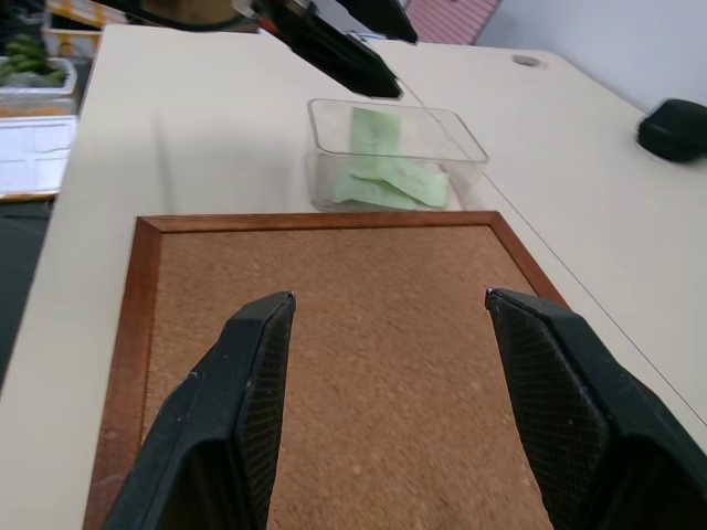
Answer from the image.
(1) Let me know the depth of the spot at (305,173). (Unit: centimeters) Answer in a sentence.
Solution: The spot at (305,173) has a depth from the camera of 40.2 cm.
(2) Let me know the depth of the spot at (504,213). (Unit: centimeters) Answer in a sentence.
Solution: The spot at (504,213) has a depth from the camera of 40.0 cm.
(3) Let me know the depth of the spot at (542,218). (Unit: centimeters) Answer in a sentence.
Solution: The spot at (542,218) has a depth from the camera of 40.4 cm.
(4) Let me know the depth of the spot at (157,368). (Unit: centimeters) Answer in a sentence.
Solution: The spot at (157,368) has a depth from the camera of 22.6 cm.
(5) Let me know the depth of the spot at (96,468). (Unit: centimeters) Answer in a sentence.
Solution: The spot at (96,468) has a depth from the camera of 18.7 cm.
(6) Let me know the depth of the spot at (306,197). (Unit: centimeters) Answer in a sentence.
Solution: The spot at (306,197) has a depth from the camera of 37.6 cm.
